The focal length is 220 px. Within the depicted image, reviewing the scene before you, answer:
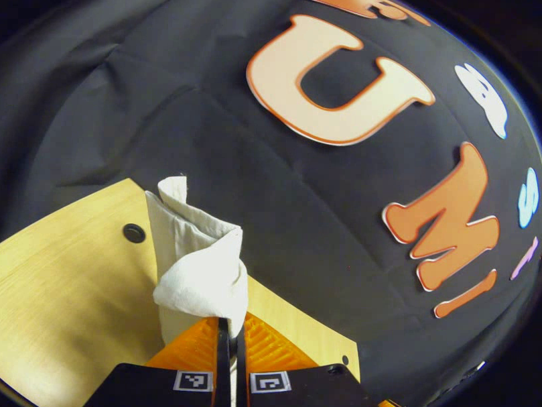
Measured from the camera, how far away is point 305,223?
514 millimetres

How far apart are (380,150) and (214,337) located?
1.522ft

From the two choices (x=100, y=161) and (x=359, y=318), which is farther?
(x=359, y=318)

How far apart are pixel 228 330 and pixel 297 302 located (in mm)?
638

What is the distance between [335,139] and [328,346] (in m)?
0.772

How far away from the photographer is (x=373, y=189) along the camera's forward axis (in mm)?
444

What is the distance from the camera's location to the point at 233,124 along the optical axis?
1.424 feet

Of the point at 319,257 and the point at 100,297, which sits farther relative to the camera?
the point at 319,257

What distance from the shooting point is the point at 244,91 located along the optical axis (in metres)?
0.397

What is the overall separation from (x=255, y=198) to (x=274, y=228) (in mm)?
99

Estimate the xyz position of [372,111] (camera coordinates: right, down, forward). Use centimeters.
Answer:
(21.5, -21.3, 36.9)

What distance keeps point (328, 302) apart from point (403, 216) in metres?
0.403

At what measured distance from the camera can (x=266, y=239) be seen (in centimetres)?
55.4

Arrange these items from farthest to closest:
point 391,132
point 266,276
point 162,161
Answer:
point 266,276
point 162,161
point 391,132

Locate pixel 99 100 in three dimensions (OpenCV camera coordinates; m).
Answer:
(-0.409, -0.316, 0.353)

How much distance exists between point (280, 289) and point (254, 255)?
0.575ft

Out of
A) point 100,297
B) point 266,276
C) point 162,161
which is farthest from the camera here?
point 266,276

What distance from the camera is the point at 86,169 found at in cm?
40.8

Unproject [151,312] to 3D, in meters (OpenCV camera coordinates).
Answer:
(-0.224, 0.241, 0.317)

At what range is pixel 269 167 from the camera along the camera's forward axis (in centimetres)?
46.6

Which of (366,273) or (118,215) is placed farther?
(366,273)

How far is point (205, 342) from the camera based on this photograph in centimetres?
8.5

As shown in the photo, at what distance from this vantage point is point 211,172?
19.57 inches
